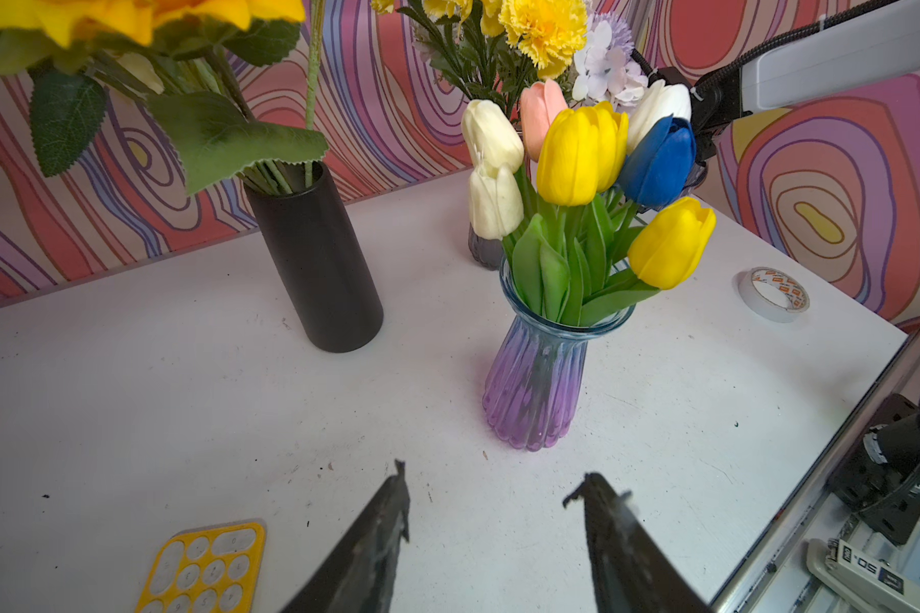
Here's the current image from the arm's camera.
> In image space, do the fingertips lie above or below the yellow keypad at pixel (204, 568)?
above
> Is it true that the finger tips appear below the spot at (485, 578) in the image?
no
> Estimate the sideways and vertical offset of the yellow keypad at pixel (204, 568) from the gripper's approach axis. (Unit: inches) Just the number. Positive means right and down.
-9.8, 9.4
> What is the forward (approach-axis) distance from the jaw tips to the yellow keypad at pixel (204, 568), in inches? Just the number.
4.1
